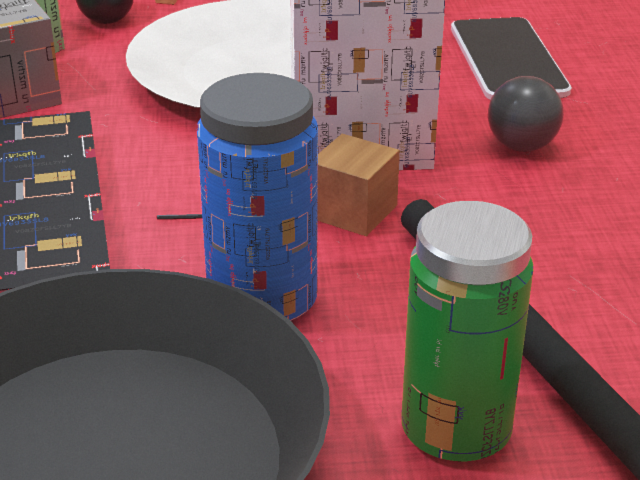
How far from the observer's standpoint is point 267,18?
1.099m

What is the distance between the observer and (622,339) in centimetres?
73.0

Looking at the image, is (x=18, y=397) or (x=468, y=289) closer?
(x=468, y=289)

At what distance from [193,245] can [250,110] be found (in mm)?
173

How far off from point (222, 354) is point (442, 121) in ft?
1.140

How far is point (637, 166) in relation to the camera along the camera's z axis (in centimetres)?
90.3

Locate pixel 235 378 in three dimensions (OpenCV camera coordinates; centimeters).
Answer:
(-5.0, 8.1, 69.3)

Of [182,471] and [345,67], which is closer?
[182,471]

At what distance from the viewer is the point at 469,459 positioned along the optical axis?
0.635 metres

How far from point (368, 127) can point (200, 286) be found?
22.9cm

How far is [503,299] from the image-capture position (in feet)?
1.892

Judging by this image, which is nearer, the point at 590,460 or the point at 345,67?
the point at 590,460

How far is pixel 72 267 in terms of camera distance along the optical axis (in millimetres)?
749

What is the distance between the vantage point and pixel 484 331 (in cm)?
58.5

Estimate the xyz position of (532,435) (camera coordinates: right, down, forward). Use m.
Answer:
(0.119, 0.109, 0.660)

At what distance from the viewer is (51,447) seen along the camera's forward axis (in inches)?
25.41

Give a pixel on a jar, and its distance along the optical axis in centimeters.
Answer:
[260,188], 67.4 centimeters
